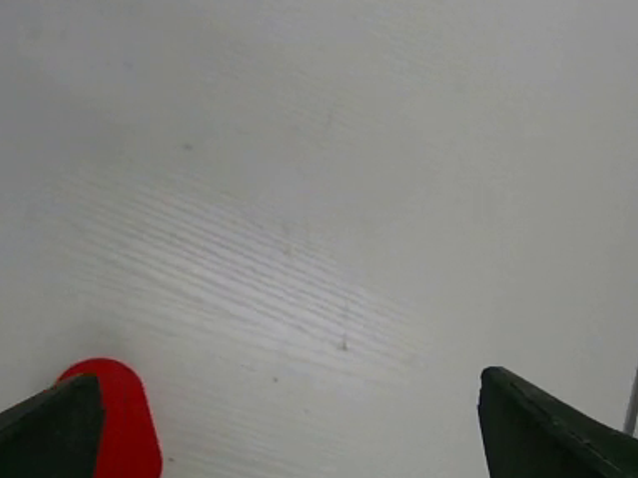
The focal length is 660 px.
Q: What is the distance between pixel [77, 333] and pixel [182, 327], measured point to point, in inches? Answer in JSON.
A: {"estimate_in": 1.8}
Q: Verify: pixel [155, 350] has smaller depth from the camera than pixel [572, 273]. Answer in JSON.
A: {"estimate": true}
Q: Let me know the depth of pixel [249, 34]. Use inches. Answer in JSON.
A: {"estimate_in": 13.5}
